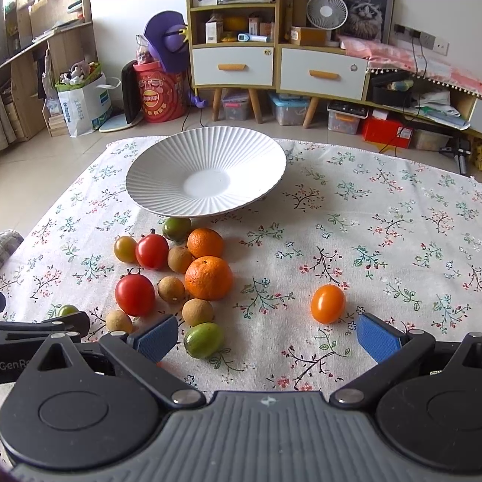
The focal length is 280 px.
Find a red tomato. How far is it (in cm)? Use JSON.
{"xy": [328, 303], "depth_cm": 22.5}
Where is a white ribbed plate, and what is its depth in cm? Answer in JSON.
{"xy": [212, 170], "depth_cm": 37.2}
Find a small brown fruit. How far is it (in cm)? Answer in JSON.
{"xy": [198, 311], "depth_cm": 21.9}
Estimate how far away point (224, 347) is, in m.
0.219
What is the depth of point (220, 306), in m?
0.245
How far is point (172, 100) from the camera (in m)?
1.183
